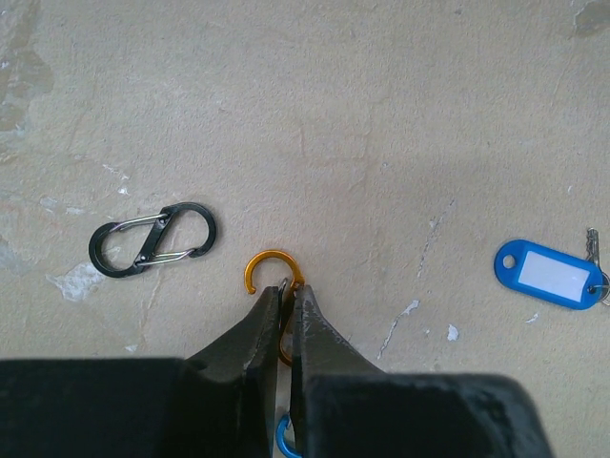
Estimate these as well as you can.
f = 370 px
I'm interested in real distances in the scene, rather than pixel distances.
straight-line distance the spot at [94, 216] to the spot at [271, 99] - 9 cm.
camera-to-spot at [271, 99] distance - 15 cm.
camera-to-spot at [318, 244] distance - 16 cm.
the spot at [523, 353] to the spot at [318, 244] straight line - 10 cm.
the spot at [523, 353] range from camera - 16 cm.
the spot at [143, 331] depth from viewpoint - 15 cm.
depth to the spot at [161, 342] - 15 cm.
